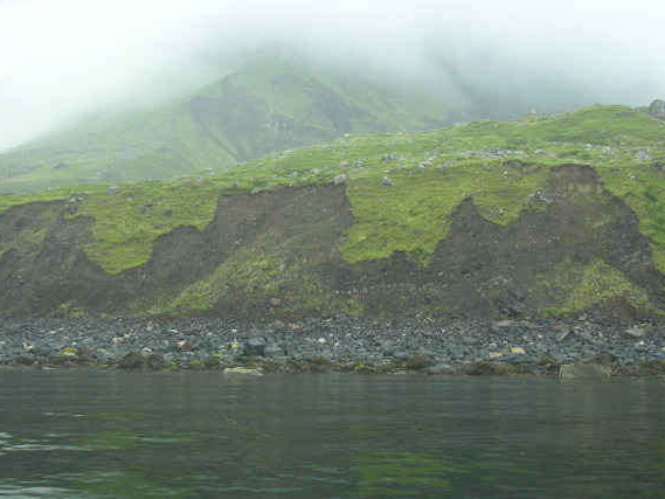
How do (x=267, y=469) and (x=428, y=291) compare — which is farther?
(x=428, y=291)

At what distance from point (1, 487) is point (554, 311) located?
63.8 metres

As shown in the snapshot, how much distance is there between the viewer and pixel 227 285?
7472 centimetres

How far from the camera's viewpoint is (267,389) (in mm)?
31863

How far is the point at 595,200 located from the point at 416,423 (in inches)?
2775

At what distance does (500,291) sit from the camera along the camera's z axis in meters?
68.3

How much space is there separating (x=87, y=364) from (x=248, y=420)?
31.2m

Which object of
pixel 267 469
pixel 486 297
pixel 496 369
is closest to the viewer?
pixel 267 469

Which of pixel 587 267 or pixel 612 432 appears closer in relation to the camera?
pixel 612 432

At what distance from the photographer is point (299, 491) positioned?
10925 millimetres

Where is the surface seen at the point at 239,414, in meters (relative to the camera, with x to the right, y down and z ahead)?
(-3.83, 6.76, 22.24)

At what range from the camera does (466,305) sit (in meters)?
67.9

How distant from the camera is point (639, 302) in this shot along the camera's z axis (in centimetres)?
6551

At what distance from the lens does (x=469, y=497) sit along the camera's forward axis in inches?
418

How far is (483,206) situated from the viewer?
80.0 m

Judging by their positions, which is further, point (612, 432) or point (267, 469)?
point (612, 432)

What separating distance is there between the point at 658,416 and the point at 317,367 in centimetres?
2703

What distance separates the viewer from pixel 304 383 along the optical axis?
35.3 metres

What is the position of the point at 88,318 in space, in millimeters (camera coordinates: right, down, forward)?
(-34320, 9703, 75808)

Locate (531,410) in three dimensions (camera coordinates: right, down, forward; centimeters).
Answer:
(856, 696, 2366)

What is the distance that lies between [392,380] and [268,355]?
610 inches

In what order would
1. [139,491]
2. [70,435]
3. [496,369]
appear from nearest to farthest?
[139,491]
[70,435]
[496,369]

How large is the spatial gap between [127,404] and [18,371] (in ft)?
73.6
